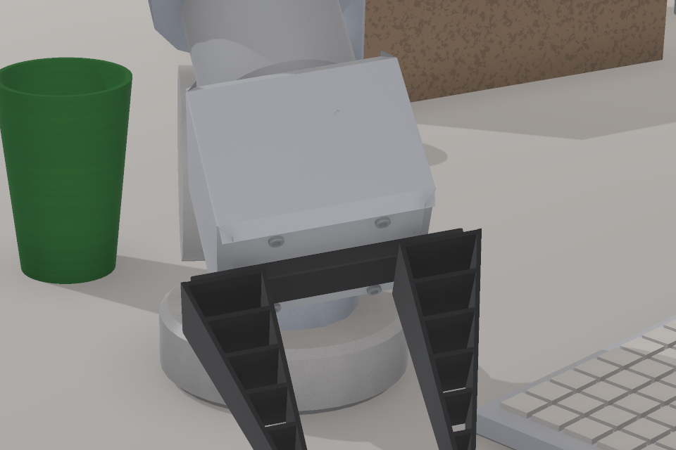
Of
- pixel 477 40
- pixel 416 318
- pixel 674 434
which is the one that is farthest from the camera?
pixel 477 40

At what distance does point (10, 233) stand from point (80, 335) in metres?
0.16

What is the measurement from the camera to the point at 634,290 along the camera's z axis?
1159 millimetres

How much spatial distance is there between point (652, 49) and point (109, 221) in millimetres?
590

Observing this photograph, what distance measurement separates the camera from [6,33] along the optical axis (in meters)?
1.64

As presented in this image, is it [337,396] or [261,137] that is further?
[337,396]

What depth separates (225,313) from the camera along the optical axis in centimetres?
63.4

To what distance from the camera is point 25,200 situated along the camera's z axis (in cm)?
113.6

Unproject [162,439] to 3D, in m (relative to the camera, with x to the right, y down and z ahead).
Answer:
(-0.083, 0.101, 0.974)

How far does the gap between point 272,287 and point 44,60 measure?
0.54 m

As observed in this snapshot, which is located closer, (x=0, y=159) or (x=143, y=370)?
(x=143, y=370)

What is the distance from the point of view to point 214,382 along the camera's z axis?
654 millimetres

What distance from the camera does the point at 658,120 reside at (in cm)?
145.4

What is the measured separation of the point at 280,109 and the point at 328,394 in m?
0.36

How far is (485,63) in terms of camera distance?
1.51 metres

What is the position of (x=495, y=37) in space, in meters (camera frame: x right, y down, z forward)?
(0.115, -0.137, 1.506)

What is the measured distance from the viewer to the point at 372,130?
2.144ft
